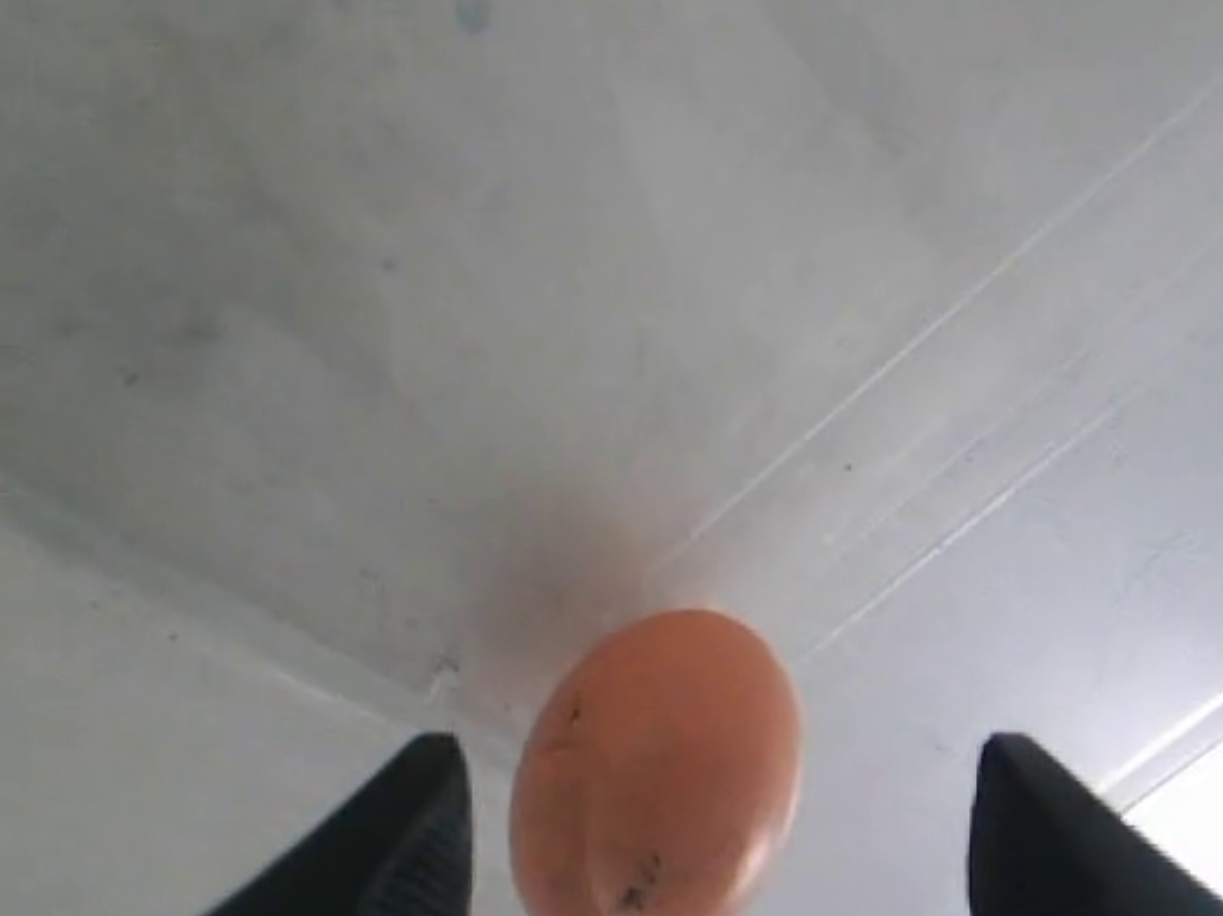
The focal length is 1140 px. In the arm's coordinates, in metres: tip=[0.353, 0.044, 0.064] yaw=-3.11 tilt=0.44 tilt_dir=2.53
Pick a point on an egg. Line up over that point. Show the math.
Egg: at (661, 789)
Spot straight below the gripper: (576, 475)
Gap right in the picture ≈ 0.001 m
Gap up in the picture ≈ -0.029 m
Picture right, in the arm's axes = (cos(yaw), sin(yaw)) = (cos(-3.11), sin(-3.11)) = (-1.000, -0.032)
Picture up, in the arm's axes = (-sin(yaw), cos(yaw)) = (0.032, -1.000)
Move = gap right × picture right + gap up × picture up = 0.001 × (-1.000, -0.032) + (-0.029) × (0.032, -1.000) = (-0.002, 0.029) m
Target = tip + move = (0.353, 0.044) + (-0.002, 0.029) = (0.351, 0.073) m
Length of the move = √((-0.002)² + 0.029²) = 0.029 m
Lined up to begin with (within 0.02 m)? 0.029 ≥ 0.02, so no
